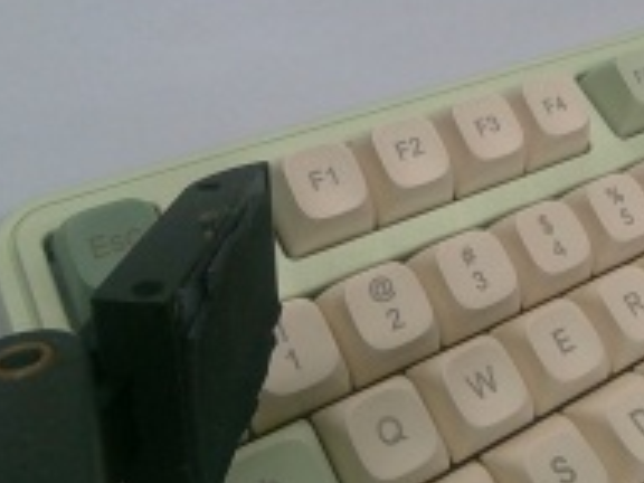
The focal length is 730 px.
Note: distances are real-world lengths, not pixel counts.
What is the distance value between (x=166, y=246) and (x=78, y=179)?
0.342ft

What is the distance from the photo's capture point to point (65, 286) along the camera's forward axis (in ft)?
0.419

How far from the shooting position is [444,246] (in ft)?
0.437

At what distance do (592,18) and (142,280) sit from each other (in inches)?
8.18

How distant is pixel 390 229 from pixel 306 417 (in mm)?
40

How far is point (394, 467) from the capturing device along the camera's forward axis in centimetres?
11.6

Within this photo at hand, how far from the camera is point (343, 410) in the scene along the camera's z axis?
0.120 m

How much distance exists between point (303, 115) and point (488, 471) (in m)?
0.108

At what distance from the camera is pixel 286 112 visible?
0.195 metres

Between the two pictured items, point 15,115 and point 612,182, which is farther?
point 15,115

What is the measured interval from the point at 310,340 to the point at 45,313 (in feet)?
0.143

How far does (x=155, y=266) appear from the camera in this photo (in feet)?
0.252

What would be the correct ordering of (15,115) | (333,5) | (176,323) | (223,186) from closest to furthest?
(176,323)
(223,186)
(15,115)
(333,5)

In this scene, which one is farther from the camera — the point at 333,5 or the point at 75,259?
the point at 333,5

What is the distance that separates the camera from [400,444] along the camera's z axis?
11.8 cm

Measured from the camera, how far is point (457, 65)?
8.36 inches

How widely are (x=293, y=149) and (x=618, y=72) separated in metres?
0.079

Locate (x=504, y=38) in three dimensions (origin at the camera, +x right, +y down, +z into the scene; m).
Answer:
(0.058, -0.064, 0.222)

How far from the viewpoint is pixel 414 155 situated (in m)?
0.141

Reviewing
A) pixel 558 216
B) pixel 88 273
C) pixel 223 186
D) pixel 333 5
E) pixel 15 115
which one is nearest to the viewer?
pixel 223 186

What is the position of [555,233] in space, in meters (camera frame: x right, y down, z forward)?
(0.046, -0.002, 0.139)

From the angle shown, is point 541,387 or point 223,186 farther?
point 541,387

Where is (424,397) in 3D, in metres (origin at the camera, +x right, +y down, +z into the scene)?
(0.018, 0.027, 0.125)
